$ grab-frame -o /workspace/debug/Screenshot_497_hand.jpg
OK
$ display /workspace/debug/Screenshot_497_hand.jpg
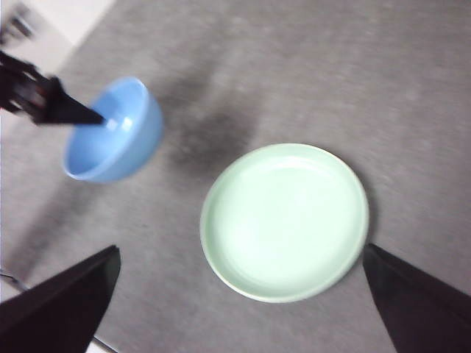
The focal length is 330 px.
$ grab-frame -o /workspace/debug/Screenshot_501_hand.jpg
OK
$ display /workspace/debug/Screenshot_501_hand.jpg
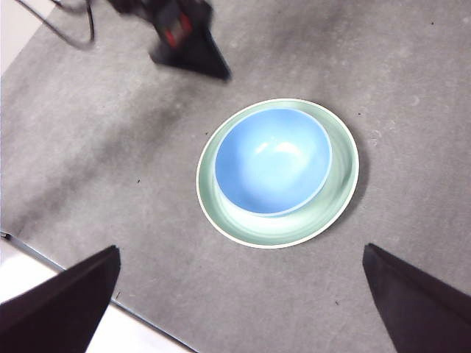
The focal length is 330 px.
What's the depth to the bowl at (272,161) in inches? 17.0
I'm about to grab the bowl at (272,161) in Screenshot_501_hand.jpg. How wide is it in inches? 5.2
